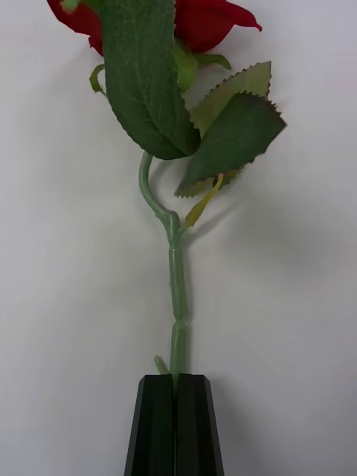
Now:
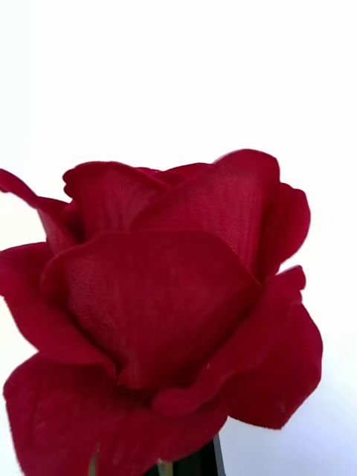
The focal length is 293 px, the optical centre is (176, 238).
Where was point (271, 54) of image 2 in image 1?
out of view
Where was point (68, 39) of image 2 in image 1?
out of view
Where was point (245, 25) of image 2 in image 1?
out of view
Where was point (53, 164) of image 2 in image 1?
out of view
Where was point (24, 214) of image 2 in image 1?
out of view
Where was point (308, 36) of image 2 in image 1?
out of view
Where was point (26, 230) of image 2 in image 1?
out of view
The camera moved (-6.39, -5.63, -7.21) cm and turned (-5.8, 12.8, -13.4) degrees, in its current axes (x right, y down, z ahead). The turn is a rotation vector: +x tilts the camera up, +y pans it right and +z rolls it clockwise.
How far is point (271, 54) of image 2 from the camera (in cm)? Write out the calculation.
Match in image 1: out of view, so can't triangulate
Estimated depth ≈ 23.5 cm
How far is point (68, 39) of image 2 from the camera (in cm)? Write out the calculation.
Match in image 1: out of view, so can't triangulate
Estimated depth ≈ 21.1 cm
